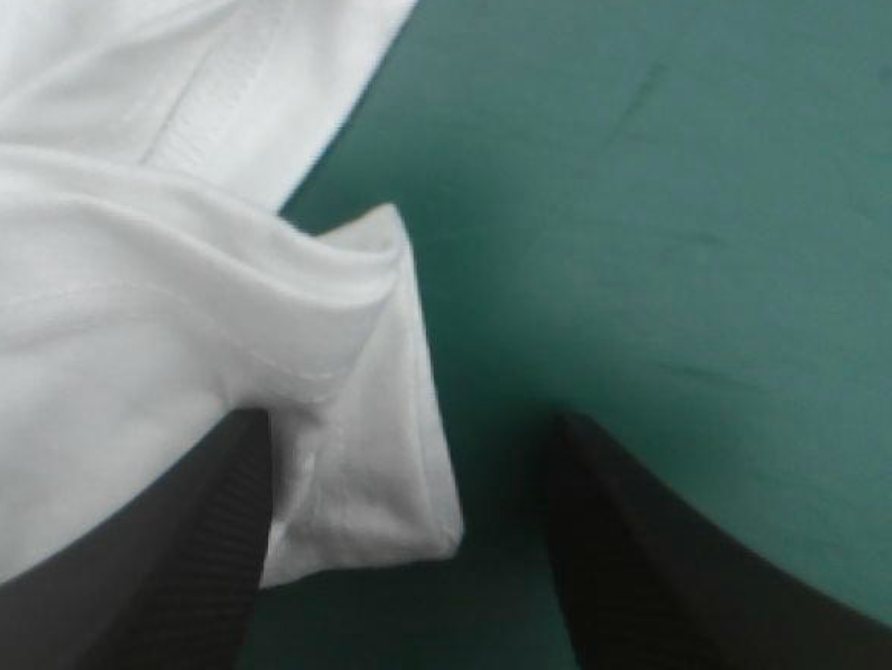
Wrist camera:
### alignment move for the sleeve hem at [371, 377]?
Left 6 millimetres and up 13 millimetres.

